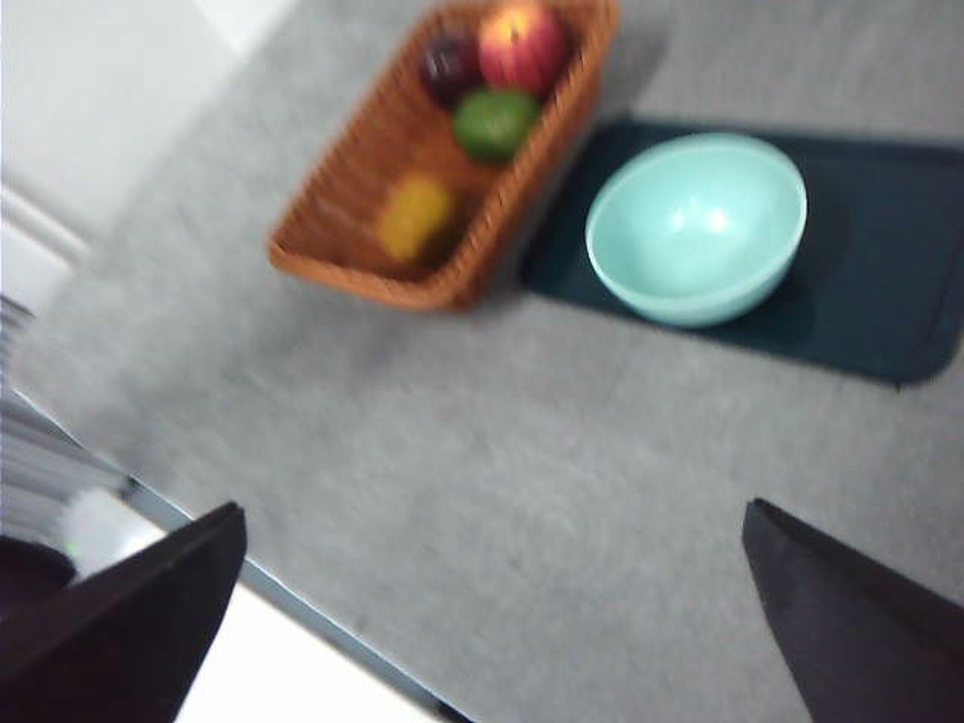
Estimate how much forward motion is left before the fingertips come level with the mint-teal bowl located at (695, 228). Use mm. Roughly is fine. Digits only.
335
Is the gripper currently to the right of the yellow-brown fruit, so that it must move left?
yes
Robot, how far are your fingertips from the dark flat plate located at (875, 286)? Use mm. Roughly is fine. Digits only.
343
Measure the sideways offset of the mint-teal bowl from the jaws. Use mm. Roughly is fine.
129 to the right
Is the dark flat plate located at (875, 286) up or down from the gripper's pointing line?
down
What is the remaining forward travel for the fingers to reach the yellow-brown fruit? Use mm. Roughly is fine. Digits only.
381
